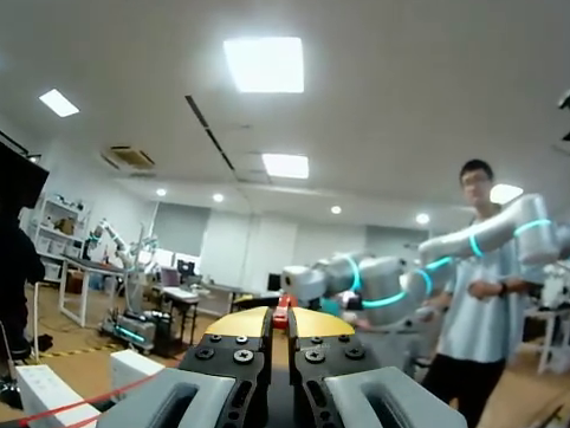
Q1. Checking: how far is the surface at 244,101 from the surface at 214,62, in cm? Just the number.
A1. 55.0

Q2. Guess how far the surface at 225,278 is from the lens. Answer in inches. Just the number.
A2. 195.7

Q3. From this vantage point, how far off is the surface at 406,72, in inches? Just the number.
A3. 62.8

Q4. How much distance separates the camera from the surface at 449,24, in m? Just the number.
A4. 1.023

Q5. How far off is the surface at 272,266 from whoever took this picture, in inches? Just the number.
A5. 195.6

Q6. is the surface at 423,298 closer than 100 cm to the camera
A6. Yes

